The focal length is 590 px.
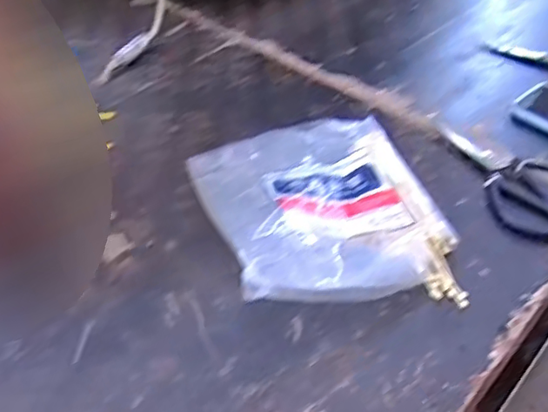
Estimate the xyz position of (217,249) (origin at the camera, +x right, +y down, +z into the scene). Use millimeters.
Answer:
(-50, 39, 534)

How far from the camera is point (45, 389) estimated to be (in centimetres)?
44.3

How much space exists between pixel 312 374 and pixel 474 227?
0.214m

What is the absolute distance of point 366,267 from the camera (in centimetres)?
46.5

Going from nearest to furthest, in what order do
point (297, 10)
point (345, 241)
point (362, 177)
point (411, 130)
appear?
point (345, 241) → point (362, 177) → point (411, 130) → point (297, 10)

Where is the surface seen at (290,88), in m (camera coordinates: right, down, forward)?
(0.020, -0.140, 0.709)

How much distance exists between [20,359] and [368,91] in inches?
18.58

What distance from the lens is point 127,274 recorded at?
520 millimetres

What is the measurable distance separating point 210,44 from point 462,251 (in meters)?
0.448

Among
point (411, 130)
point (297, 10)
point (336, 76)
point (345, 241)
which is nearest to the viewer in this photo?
point (345, 241)

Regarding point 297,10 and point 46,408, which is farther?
point 297,10

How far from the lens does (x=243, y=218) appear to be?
0.513 metres

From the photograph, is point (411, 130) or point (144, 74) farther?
point (144, 74)

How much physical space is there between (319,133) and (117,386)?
12.85 inches

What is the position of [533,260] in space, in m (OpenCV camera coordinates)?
(0.234, 0.048, 0.508)

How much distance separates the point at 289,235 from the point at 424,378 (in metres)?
0.154

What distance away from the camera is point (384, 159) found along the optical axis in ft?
1.972

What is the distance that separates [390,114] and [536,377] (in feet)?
2.014

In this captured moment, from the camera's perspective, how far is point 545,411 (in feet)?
3.151

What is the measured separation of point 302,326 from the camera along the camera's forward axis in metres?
0.467

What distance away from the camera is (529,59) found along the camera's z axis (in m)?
0.753

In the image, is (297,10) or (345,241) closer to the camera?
(345,241)

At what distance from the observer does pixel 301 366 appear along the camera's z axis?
0.443 m
